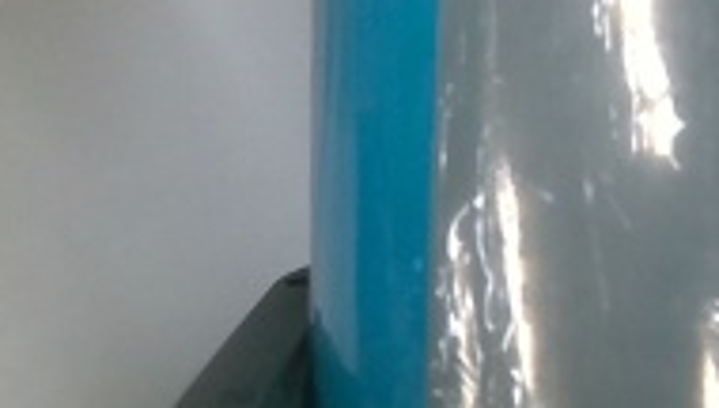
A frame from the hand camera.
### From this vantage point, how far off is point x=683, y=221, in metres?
About 0.064 metres.

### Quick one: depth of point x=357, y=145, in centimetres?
About 7.6 centimetres.

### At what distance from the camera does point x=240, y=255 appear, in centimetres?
About 20.2 centimetres.

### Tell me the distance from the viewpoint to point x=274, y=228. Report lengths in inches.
About 8.0 inches.

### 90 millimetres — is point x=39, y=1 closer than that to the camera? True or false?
False.

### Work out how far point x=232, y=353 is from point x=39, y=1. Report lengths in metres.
About 0.167 metres.

